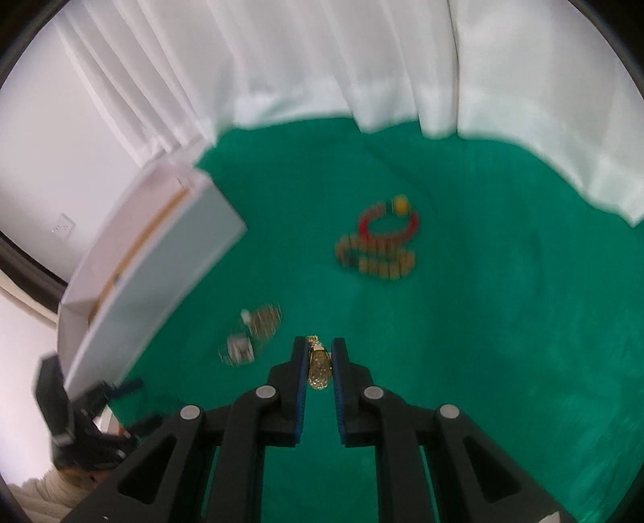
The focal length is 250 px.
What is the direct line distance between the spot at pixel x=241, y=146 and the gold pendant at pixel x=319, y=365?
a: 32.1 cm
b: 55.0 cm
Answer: b
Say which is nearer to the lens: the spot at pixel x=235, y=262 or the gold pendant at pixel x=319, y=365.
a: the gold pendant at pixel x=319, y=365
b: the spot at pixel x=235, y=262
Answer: a
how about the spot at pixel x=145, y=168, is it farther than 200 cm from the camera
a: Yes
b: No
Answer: b
